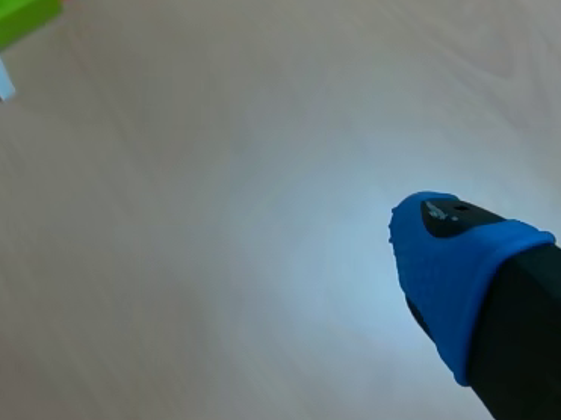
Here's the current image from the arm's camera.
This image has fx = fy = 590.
When you look at this picture and think about how far things are from the camera, which would you say is nearer, the surface at (x=117, y=266) or the surface at (x=463, y=219)?
The surface at (x=463, y=219)
depth from camera for the surface at (x=446, y=172)
~24.2 centimetres
What's the distance from my viewpoint to the surface at (x=504, y=156)?
~24.9 centimetres
I want to know how far the surface at (x=359, y=192) is from the camera.
~23.2 centimetres
distance the surface at (x=446, y=172) and the surface at (x=463, y=219)
~14.6 centimetres
How far off is the surface at (x=415, y=358) from whoever took this picture?
~22.7 centimetres
What's the length of the vector from the surface at (x=257, y=295) to the surface at (x=415, y=358)?
~6.4 centimetres
